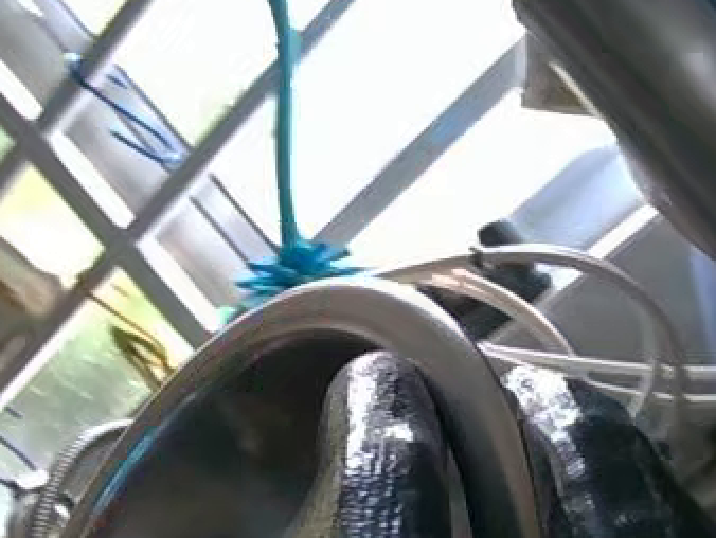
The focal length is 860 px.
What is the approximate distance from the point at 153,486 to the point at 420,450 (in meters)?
0.11

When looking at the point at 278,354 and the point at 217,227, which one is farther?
the point at 217,227

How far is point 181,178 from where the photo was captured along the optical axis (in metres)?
0.65

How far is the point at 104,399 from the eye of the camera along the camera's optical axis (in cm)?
69.7

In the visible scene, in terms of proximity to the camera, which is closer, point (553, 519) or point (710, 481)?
point (553, 519)

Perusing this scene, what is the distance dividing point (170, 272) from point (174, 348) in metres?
0.06

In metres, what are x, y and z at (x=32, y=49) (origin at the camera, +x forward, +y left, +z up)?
(0.687, 0.251, 0.167)

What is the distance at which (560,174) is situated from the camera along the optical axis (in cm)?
54.2

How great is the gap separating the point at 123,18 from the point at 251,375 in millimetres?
567

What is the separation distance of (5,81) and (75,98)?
6.0cm

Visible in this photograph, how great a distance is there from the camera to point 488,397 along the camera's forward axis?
0.290 feet

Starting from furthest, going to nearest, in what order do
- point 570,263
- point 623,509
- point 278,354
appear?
point 570,263
point 278,354
point 623,509

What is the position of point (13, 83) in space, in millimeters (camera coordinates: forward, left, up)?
(676, 263, 139)

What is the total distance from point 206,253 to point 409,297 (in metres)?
0.58

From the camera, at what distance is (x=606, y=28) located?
259 mm

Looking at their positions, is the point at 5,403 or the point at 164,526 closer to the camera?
the point at 164,526

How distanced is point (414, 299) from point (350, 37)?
49.8 centimetres

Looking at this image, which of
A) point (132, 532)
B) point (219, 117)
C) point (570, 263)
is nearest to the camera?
point (132, 532)

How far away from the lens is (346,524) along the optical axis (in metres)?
0.07

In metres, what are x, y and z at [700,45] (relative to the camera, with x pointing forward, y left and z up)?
(0.243, -0.097, 0.063)

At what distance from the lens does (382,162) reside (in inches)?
22.78

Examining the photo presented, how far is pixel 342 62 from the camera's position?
591 millimetres

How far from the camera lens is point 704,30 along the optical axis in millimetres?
241
